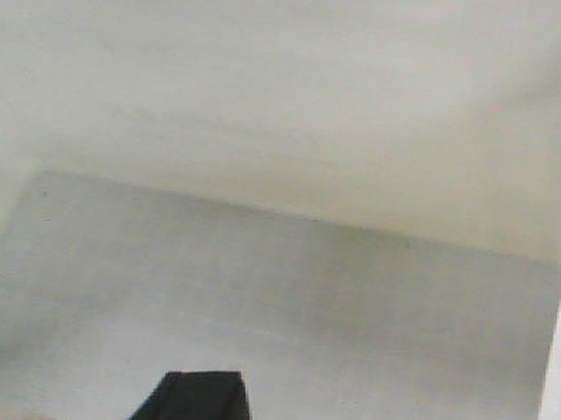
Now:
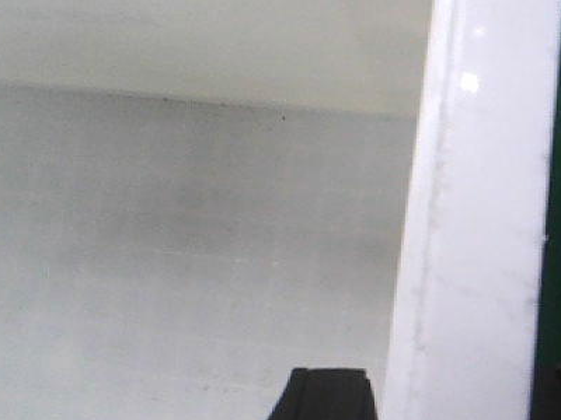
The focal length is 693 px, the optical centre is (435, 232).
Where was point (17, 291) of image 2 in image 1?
[176, 360]
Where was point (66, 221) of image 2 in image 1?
[224, 308]
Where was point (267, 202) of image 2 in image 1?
[386, 309]
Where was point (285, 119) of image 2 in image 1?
[408, 245]
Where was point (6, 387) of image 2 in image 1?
out of view
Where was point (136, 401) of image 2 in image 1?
out of view
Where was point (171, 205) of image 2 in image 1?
[309, 303]
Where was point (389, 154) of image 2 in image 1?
[489, 281]
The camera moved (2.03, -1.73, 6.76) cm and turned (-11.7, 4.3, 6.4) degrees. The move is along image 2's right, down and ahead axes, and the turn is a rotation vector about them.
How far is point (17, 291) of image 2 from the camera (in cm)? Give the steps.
In image 1: (176, 360)
Lens distortion: small
Without the rotation = (176, 360) rotated by (11.7, -4.3, -6.4) degrees = (129, 250)
Disparity in x = 129 - 17 = 112 px
Pixels from centre = 129 - 435 = -306 px
Depth = (focal length * move right - pixels from centre * move ahead) / disparity = (693 * 2.03 - (-306) * 6.76) / 112 = (1406.79 - (-2068.56)) / 112 = 3475.35 / 112 = 31.0 cm
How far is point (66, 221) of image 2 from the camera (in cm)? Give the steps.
In image 1: (224, 308)
Lens distortion: small
Without the rotation = (224, 308) rotated by (11.7, -4.3, -6.4) degrees = (169, 193)
Disparity in x = 169 - 66 = 103 px
Pixels from centre = 169 - 435 = -266 px
Depth = (focal length * move right - pixels from centre * move ahead) / disparity = (693 * 2.03 - (-266) * 6.76) / 103 = (1406.79 - (-1798.16)) / 103 = 3204.95 / 103 = 31.1 cm
